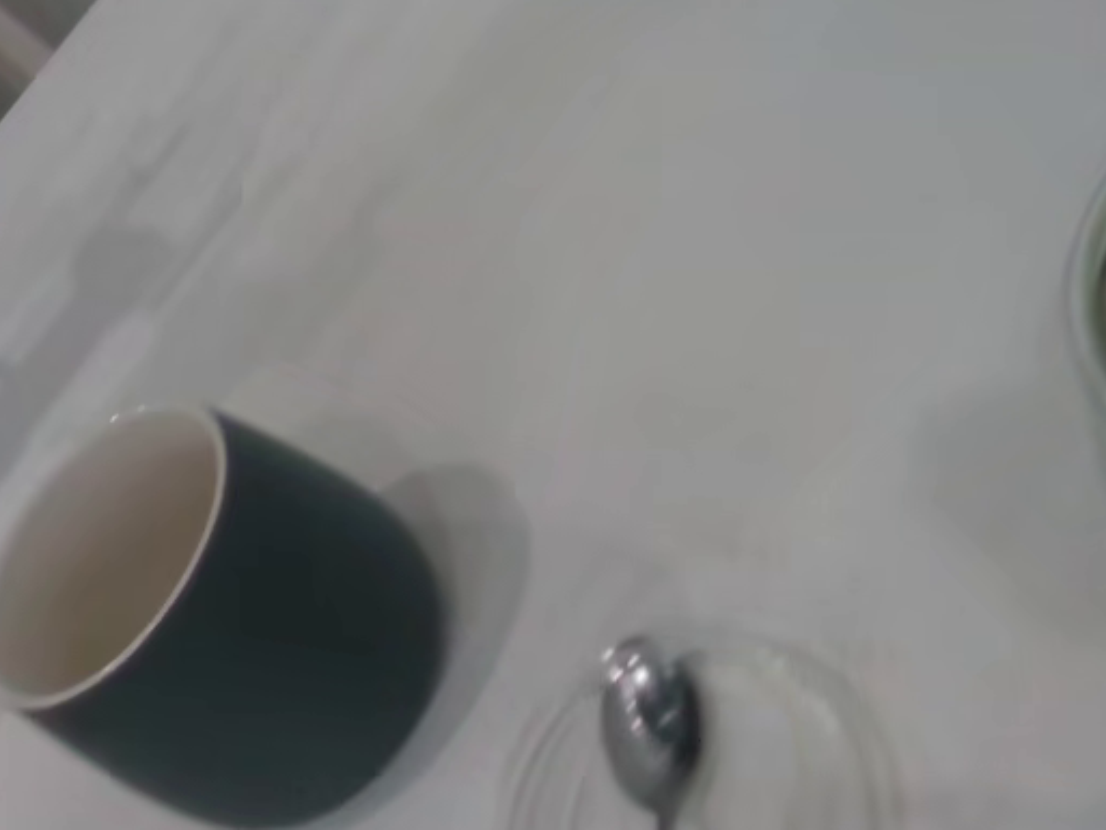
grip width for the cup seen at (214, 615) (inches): 4.3
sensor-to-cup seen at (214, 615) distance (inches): 11.1
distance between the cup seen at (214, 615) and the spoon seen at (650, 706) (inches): 3.8
